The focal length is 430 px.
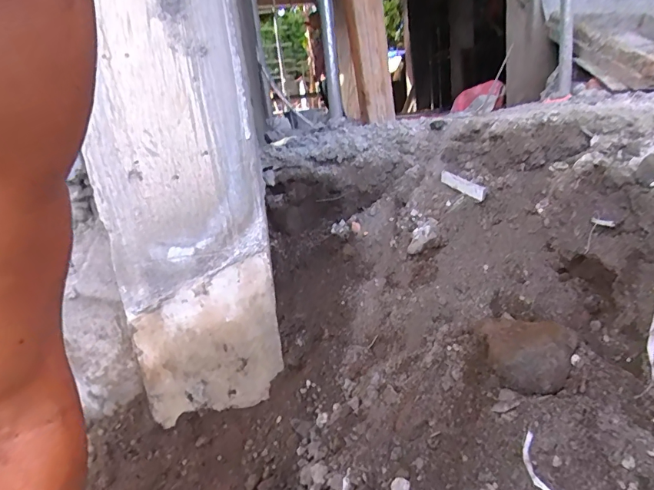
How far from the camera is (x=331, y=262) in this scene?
3.981ft

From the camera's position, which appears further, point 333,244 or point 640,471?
point 333,244

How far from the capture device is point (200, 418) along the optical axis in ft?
3.876

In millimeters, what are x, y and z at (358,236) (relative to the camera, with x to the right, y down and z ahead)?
(91, -23, 1224)

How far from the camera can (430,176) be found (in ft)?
4.107

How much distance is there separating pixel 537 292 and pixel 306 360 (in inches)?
23.92

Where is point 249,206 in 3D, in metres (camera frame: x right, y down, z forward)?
(-0.181, -0.092, 1.037)

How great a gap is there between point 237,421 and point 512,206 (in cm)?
91.2

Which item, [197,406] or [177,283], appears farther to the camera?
[197,406]

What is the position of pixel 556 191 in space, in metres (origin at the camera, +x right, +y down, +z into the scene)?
(0.559, -0.130, 1.009)

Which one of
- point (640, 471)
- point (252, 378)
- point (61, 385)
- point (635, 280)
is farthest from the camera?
point (252, 378)

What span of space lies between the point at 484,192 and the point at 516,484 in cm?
68.7

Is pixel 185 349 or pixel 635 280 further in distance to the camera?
pixel 185 349

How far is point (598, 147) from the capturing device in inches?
39.01

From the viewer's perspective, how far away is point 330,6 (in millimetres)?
1452

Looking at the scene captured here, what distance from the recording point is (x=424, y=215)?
118.4 centimetres

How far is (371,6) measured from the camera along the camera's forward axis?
1358 mm

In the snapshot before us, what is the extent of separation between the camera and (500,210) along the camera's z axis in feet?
3.548

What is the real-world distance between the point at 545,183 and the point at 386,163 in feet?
1.465

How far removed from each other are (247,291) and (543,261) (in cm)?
71.9

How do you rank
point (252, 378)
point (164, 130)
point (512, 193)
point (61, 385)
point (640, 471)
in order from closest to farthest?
point (61, 385)
point (640, 471)
point (164, 130)
point (512, 193)
point (252, 378)

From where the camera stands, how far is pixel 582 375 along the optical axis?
69.7cm

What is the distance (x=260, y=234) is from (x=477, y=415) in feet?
2.060
